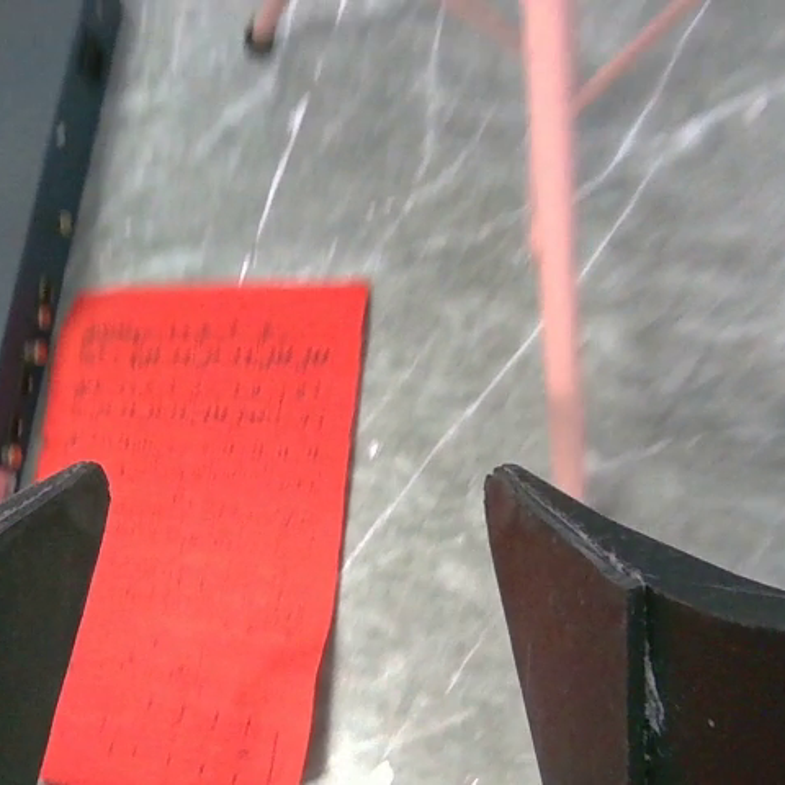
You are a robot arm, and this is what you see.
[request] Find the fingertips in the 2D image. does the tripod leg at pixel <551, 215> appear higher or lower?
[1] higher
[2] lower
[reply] [1]
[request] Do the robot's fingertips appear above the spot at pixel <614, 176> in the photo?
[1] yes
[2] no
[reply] [2]
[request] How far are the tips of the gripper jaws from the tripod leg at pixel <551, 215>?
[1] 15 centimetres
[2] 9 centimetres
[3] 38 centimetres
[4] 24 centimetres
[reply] [1]
